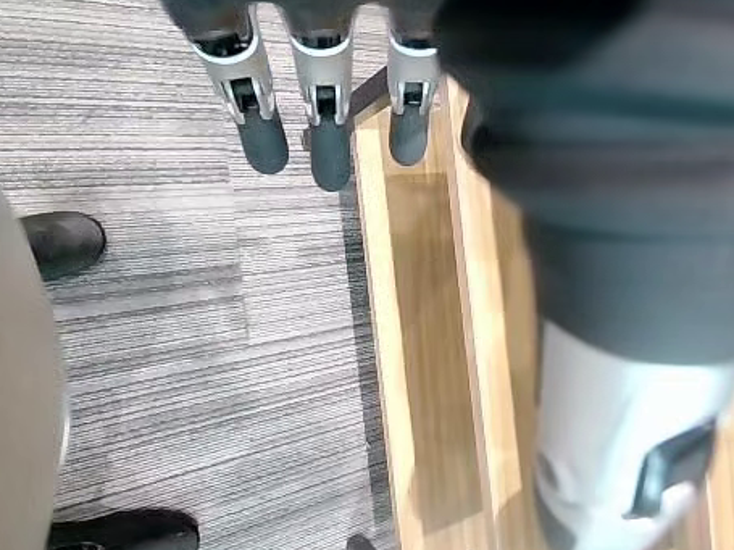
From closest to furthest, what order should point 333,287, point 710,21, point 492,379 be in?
point 710,21 < point 492,379 < point 333,287

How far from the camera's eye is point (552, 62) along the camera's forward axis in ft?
0.17

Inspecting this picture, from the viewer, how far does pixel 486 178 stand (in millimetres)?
65

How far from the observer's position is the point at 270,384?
23.17 inches

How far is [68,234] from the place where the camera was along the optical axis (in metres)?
0.45

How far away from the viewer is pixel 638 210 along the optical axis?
52 millimetres

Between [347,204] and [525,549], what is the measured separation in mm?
414

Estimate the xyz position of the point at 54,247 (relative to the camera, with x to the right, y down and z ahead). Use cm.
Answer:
(-29.2, -2.6, 44.2)

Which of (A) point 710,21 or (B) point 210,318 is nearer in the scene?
(A) point 710,21

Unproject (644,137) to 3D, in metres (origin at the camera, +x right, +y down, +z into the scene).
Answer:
(0.028, -0.014, 0.049)

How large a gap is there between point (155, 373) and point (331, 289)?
22.6 cm

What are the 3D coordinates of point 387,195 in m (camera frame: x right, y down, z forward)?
(0.023, -0.089, 0.543)

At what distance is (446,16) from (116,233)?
1.720 ft

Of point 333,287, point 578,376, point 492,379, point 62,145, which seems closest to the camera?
point 578,376

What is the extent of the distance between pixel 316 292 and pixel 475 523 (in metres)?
0.34

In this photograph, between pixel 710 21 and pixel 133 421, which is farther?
pixel 133 421

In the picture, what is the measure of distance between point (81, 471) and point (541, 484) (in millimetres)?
556

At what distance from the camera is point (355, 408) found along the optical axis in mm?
645

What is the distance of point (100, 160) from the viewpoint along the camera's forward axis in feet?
1.62

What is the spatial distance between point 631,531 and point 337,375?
0.58 metres

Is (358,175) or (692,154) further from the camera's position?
(358,175)

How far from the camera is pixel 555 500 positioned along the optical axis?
66mm

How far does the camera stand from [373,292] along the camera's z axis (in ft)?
1.78
